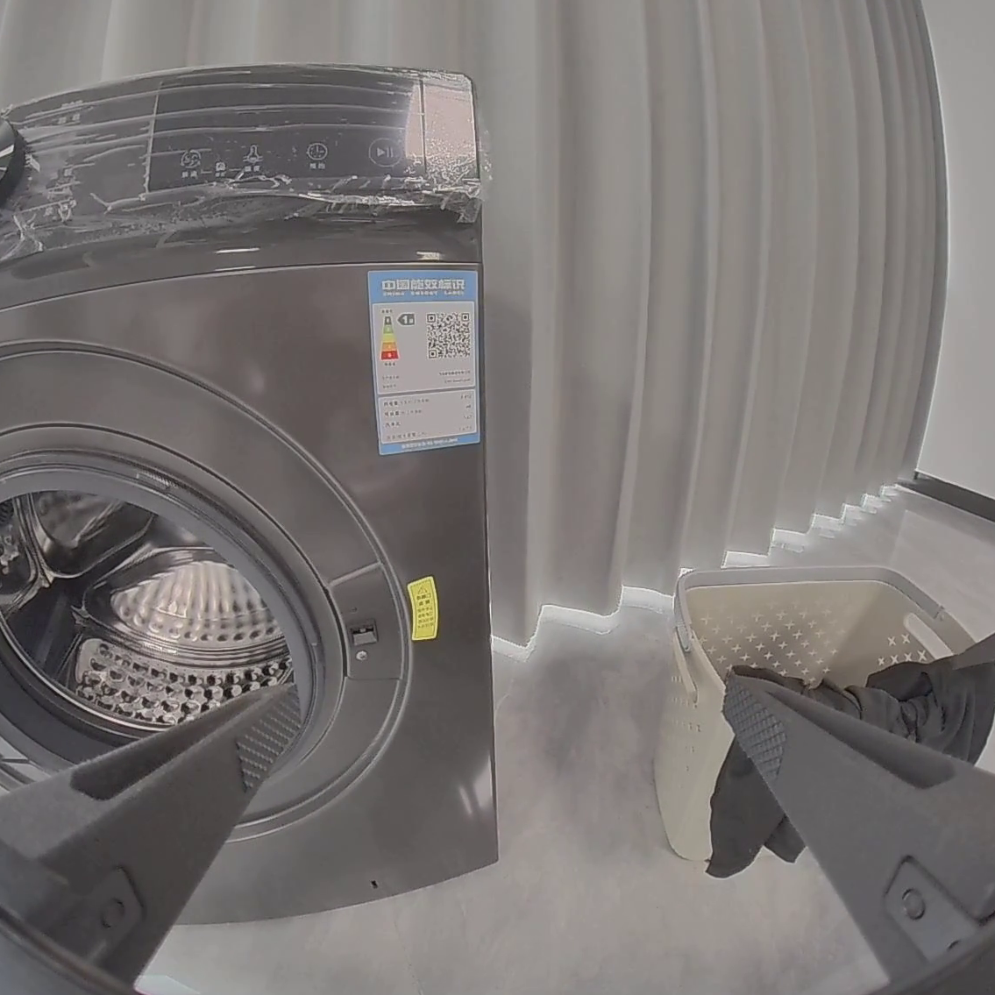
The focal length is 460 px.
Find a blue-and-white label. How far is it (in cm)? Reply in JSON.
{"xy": [423, 312], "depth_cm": 25.8}
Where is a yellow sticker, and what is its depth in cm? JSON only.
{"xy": [423, 593], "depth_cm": 31.5}
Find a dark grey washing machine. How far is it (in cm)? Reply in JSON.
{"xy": [125, 368], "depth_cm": 20.5}
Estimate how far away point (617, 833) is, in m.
0.534
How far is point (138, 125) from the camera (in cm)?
16.6
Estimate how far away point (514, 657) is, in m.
0.916
